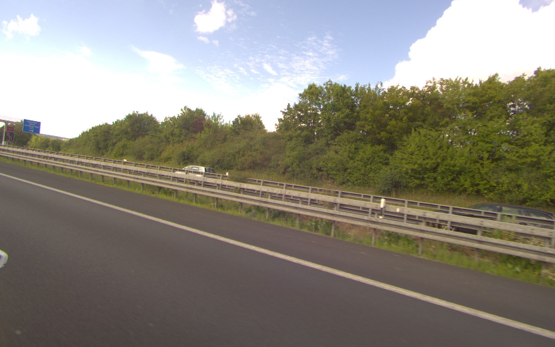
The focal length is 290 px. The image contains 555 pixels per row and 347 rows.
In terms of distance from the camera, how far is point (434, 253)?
8.59 m

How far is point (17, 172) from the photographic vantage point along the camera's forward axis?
16.7 m

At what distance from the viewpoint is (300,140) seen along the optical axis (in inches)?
1424

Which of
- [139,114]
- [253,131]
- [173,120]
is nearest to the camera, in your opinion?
[253,131]

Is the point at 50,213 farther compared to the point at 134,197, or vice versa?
the point at 134,197

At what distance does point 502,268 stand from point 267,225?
6.20m

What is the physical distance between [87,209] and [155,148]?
2095 inches

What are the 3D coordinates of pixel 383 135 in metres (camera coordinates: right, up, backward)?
(11.32, 3.82, -30.77)

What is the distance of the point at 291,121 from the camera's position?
3991cm

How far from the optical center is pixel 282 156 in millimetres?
36789

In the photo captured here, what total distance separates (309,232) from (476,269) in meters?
4.52

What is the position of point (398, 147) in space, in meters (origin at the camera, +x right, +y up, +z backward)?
(13.75, 2.87, -32.98)

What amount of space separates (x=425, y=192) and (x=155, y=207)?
2547cm

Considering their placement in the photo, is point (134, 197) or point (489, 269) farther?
point (134, 197)

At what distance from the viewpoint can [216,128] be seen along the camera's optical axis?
5536 centimetres

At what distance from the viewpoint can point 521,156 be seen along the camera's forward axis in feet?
84.3

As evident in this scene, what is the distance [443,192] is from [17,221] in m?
29.7

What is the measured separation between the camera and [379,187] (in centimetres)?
2859

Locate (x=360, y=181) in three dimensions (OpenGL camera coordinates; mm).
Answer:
(8949, -813, -31003)

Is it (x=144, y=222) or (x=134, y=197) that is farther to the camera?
(x=134, y=197)

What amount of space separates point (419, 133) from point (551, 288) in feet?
85.8

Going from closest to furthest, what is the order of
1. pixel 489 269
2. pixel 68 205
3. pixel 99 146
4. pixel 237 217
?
pixel 489 269, pixel 68 205, pixel 237 217, pixel 99 146

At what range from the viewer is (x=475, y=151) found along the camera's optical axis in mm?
25031
